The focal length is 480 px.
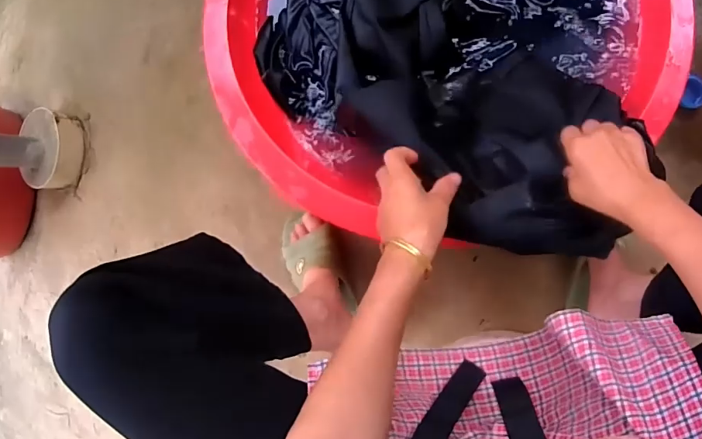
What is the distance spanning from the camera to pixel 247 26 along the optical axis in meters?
0.684

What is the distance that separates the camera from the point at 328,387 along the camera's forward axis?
369 millimetres

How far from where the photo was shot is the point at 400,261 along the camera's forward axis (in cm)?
43.9

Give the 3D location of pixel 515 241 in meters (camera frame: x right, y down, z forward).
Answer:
(0.172, 0.024, 0.481)

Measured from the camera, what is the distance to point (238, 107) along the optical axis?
0.631 meters

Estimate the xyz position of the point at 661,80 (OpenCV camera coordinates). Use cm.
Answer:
(40.0, -18.5, 51.3)

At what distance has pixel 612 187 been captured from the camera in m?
0.384

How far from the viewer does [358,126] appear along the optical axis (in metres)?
0.589

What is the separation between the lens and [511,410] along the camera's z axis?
398 millimetres

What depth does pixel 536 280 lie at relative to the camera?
0.723 metres

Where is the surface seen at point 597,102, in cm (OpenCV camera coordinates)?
(29.4, -14.3, 51.0)

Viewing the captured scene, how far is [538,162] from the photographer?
1.687 feet
